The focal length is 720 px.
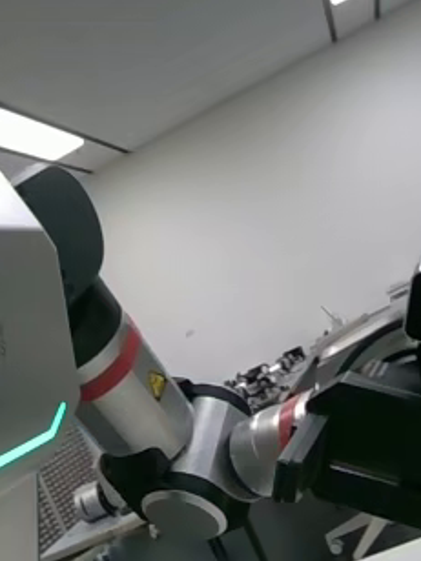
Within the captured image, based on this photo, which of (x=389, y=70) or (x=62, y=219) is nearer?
(x=62, y=219)

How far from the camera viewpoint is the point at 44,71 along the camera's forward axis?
397.2 centimetres

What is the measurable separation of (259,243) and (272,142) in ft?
2.678

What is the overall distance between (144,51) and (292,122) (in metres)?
1.776

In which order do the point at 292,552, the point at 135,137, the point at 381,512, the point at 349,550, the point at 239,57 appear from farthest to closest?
the point at 135,137
the point at 239,57
the point at 292,552
the point at 349,550
the point at 381,512

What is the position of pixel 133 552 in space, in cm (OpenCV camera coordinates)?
(-51.9, 185.8, 491.6)

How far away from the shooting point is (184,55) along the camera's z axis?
15.129ft

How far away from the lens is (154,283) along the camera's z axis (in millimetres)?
6122

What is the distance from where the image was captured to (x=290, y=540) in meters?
3.910

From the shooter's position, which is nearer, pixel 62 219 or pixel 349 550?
pixel 62 219

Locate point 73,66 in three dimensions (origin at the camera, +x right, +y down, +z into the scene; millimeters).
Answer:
(-772, -1215, 4064)

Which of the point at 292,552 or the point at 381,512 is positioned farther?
the point at 292,552

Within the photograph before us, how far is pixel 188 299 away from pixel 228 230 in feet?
2.206

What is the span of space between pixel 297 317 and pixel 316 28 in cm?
220.2

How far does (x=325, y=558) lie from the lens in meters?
3.444

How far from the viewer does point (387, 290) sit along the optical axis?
547.7cm

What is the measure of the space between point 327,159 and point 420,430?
17.864 feet

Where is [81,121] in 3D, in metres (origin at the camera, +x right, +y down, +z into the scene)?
(-0.883, -1.094, 4.924)

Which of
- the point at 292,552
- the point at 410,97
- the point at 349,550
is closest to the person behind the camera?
the point at 349,550

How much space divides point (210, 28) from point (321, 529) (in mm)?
2999

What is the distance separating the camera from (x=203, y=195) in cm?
597.5

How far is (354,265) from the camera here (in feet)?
18.235

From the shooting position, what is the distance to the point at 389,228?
215.20 inches
